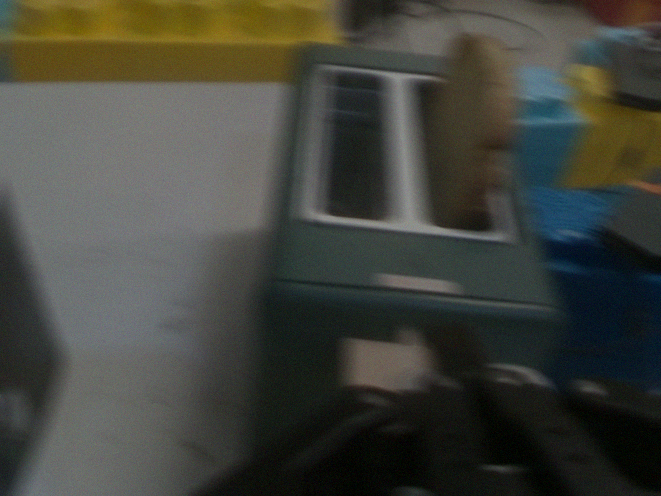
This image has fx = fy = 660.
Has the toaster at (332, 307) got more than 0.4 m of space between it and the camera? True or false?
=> False.
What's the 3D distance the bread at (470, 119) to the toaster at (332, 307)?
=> 0.117 m.
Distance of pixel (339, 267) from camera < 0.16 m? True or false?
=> False.
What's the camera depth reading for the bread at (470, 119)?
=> 0.312 m.
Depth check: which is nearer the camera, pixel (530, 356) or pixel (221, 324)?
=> Pixel (530, 356).
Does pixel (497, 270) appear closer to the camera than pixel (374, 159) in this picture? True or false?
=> True.
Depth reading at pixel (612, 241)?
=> 0.847 m.
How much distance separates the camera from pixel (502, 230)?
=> 0.296 m.
